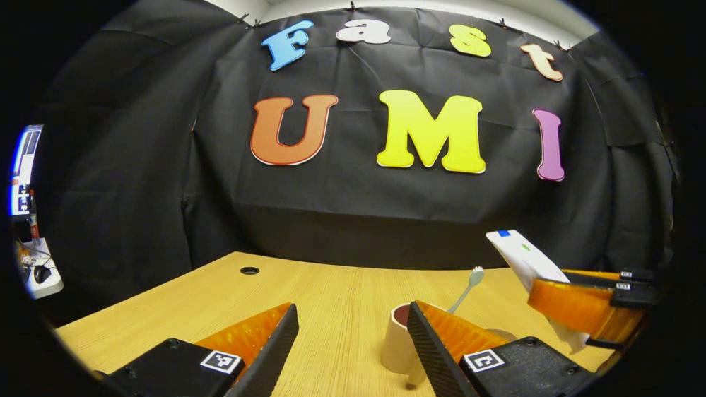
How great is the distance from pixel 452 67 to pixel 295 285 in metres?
0.936

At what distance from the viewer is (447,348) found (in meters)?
0.076

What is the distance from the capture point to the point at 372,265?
0.619m

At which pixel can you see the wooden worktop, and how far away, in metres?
(330, 308), 0.380 metres

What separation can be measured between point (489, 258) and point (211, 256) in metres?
0.952

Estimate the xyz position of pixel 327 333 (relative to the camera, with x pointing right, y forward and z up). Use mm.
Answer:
(-42, 299, -242)

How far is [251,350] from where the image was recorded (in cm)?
7.4

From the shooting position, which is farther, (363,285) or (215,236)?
(215,236)

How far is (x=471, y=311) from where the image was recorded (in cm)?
35.6

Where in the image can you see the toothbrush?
(473, 281)

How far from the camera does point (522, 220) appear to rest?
0.592 m

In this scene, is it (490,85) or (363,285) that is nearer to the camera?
(363,285)

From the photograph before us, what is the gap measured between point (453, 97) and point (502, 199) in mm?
411

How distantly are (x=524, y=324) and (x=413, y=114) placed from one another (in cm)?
68.8

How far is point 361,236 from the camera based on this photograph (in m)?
0.622

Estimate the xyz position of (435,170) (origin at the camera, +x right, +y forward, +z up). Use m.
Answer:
(0.238, 0.619, 0.095)

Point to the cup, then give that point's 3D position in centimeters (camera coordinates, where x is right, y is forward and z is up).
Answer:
[397,340], at (5.0, 20.4, -18.0)

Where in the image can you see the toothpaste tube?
(524,258)

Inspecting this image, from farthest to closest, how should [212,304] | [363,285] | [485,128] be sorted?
[485,128] > [363,285] > [212,304]

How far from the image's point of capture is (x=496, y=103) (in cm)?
61.9

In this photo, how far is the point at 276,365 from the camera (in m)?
0.080
